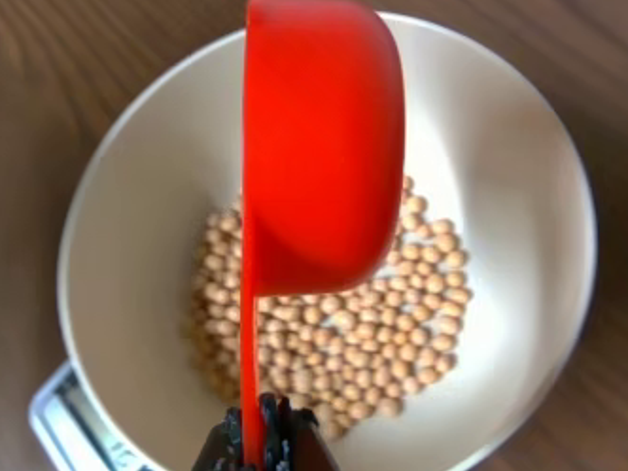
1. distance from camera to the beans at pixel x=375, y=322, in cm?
23.5 centimeters
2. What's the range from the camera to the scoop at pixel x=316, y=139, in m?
0.100 meters
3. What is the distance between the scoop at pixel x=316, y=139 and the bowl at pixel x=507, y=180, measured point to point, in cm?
13.0 centimeters
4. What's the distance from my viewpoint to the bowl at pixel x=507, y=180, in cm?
21.3 centimeters
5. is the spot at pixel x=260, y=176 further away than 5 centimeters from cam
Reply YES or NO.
YES
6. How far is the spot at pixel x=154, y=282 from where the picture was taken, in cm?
24.0 centimeters
